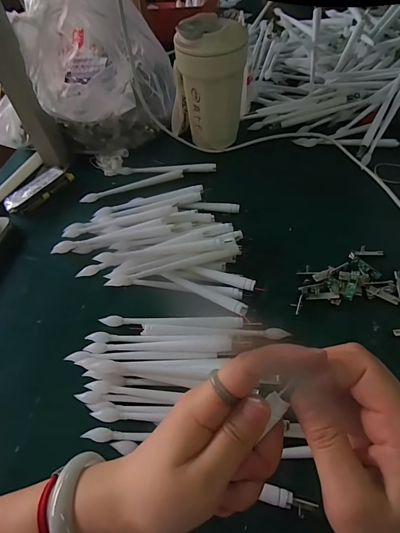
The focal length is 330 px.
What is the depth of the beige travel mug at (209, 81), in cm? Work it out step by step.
Endpoints: (211, 12), (208, 150)
Physical size ~ 19.0 cm
Size in the image = sqrt((211 - 208)**2 + (150 - 12)**2) = 138 px
Depth = focal length * physical size / size in the image = 330 * 19.0 / 138 = 45.4 cm
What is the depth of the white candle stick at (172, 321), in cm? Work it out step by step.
Endpoints: (99, 321), (243, 323)
Physical size ~ 14.5 cm
Size in the image = sqrt((243 - 99)**2 + (323 - 321)**2) = 144 px
Depth = focal length * physical size / size in the image = 330 * 14.5 / 144 = 33.2 cm
